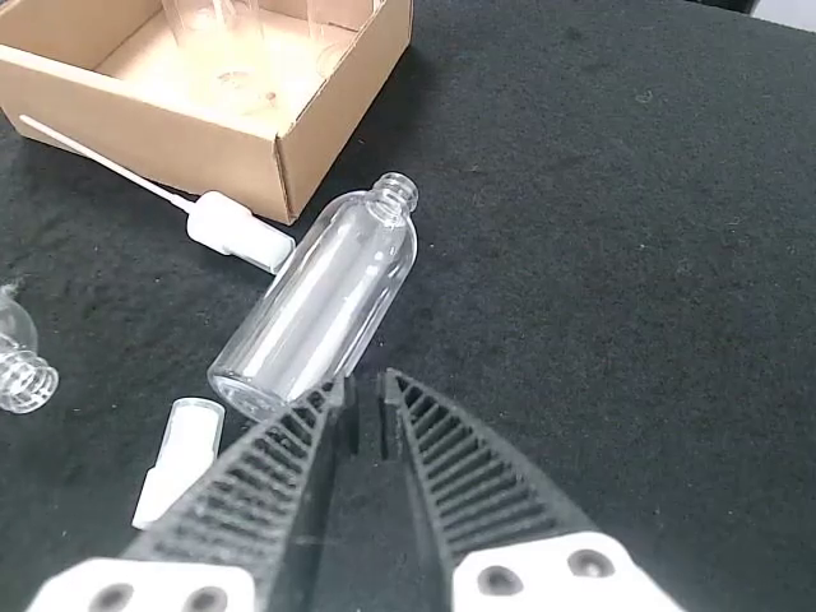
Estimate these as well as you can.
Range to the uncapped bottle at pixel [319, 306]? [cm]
19 cm
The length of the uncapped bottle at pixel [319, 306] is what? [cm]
11 cm
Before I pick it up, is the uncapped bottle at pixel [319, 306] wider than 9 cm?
no
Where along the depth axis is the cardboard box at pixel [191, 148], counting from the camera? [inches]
9 in
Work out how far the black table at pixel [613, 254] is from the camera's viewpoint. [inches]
10 in
